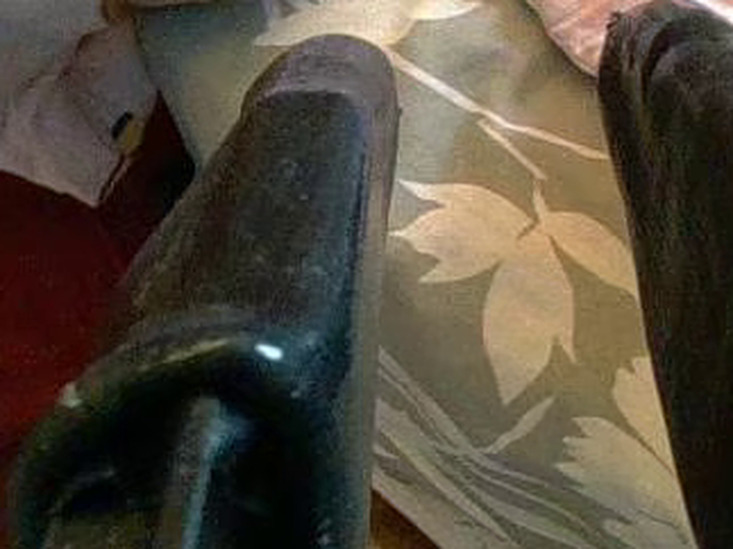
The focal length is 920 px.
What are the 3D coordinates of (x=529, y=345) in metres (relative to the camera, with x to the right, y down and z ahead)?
(0.049, 0.022, 0.277)

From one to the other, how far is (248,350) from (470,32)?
24.0 centimetres

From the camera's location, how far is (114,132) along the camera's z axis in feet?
1.33

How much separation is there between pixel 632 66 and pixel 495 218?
19.6cm

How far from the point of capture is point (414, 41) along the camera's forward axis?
11.72 inches

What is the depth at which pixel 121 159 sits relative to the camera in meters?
0.42

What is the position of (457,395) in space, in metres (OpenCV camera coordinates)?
(0.030, 0.040, 0.304)

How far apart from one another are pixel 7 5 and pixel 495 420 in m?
0.21

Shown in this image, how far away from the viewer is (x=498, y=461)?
1.005ft

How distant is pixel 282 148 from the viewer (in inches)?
2.66

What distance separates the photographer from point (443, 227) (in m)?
0.29

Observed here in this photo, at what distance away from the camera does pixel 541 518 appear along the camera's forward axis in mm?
312

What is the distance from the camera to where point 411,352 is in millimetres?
314

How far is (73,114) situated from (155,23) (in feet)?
0.21

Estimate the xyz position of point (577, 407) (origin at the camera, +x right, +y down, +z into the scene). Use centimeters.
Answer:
(6.2, 3.9, 27.0)

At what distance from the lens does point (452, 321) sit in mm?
293

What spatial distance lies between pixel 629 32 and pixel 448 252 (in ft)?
0.66

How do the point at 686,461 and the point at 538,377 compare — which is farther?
the point at 538,377

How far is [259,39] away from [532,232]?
0.401 ft
